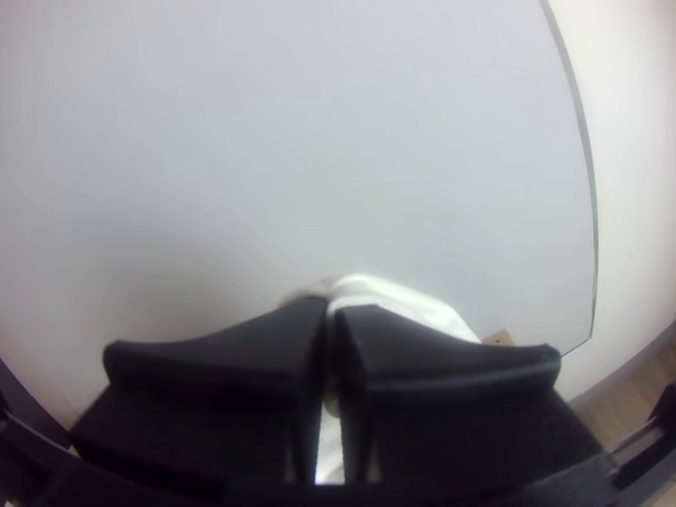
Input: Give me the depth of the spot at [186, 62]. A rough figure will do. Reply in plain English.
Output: Measured from the camera, the spot at [186, 62] is 40 cm away.
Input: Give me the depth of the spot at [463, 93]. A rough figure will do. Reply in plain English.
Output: Measured from the camera, the spot at [463, 93] is 43 cm away.
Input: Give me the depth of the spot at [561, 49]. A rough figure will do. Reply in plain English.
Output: Measured from the camera, the spot at [561, 49] is 38 cm away.
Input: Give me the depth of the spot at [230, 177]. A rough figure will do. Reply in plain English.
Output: Measured from the camera, the spot at [230, 177] is 49 cm away.
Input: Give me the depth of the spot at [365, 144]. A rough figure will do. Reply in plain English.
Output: Measured from the camera, the spot at [365, 144] is 47 cm away.
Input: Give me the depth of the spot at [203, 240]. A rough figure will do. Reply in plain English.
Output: Measured from the camera, the spot at [203, 240] is 54 cm away.
